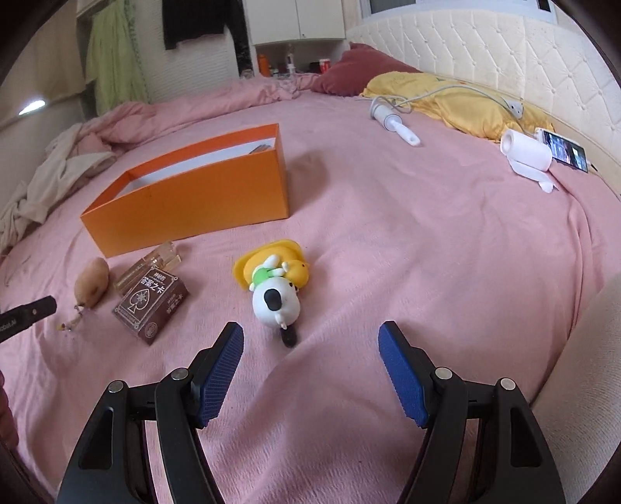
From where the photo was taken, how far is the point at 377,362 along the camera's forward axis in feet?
0.361

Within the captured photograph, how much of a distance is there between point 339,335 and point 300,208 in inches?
5.41

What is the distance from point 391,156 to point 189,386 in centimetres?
34.3

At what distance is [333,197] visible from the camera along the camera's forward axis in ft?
0.748

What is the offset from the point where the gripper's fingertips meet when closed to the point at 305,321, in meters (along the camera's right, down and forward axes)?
(-0.004, -0.002, 0.010)

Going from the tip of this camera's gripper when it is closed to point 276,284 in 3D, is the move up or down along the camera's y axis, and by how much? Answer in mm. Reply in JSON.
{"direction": "up", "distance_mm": 25}

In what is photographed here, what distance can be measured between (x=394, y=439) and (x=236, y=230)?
20.2 centimetres

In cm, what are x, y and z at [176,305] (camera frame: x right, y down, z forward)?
(-10.2, 3.2, 16.0)

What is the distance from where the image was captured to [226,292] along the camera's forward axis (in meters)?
0.167

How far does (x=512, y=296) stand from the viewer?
11.7 cm

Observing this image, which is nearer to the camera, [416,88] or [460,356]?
[460,356]

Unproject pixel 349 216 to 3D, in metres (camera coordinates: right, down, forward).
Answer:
(0.035, -0.041, 0.203)

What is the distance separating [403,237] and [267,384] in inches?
5.44

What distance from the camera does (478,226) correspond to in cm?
17.0

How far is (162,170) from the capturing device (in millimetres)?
273

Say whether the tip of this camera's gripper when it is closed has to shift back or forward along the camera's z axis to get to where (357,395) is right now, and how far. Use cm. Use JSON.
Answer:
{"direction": "back", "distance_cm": 2.9}

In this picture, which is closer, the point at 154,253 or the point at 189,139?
the point at 154,253

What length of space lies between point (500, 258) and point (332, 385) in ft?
0.504

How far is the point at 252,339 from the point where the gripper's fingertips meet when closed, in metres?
0.038

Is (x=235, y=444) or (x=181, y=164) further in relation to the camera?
(x=181, y=164)

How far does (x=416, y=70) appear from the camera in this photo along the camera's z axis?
0.650 metres

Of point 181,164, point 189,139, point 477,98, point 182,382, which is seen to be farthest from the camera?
point 189,139

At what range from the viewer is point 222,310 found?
0.509 ft

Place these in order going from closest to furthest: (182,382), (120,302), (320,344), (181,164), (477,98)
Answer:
(182,382) → (320,344) → (120,302) → (181,164) → (477,98)

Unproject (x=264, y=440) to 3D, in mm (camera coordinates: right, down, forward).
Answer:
(-21, 83, 88)

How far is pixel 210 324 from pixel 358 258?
11.2cm

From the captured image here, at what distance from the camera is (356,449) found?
8.1cm
